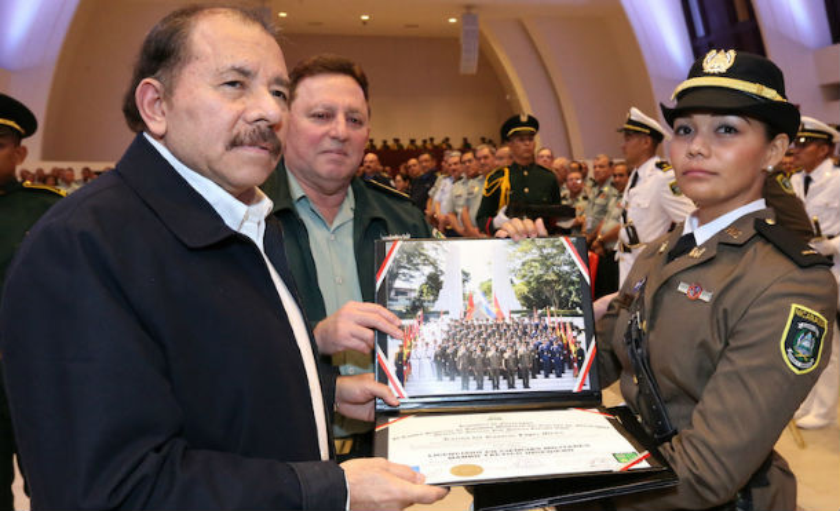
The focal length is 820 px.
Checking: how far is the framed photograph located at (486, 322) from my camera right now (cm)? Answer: 140.1 cm.
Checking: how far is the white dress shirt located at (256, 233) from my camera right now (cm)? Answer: 125.7 cm.
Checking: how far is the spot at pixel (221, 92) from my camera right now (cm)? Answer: 113.4 cm.
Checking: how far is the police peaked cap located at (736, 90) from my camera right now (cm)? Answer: 140.8 cm.
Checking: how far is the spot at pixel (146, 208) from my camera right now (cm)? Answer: 106.4 cm.
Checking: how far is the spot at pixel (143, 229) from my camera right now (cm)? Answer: 104.1 cm.
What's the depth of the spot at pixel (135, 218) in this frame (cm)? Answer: 104.1 cm.
